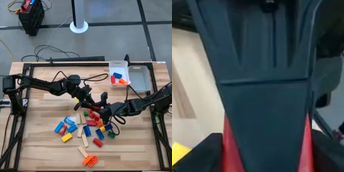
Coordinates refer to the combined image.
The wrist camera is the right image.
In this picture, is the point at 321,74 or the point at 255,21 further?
the point at 321,74

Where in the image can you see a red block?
[306,167]

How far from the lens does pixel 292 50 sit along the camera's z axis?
92 mm

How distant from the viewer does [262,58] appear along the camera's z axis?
0.305 feet

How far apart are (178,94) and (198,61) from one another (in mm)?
101

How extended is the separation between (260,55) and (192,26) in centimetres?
44.5

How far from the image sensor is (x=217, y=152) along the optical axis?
8.5 cm

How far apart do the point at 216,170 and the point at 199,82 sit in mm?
346

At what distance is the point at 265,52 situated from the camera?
9.4 centimetres

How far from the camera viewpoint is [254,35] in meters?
0.097

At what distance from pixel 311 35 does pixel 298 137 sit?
3.2 centimetres

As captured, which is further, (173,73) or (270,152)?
(173,73)

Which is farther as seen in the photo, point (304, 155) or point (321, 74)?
point (321, 74)

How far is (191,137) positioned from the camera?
32.4cm

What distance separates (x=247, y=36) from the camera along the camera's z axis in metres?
0.097

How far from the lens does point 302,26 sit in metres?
0.093

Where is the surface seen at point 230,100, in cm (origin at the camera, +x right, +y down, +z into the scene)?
(-0.9, 0.4, 8.9)

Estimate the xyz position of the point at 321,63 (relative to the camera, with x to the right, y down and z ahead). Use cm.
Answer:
(3.1, -1.1, 14.7)
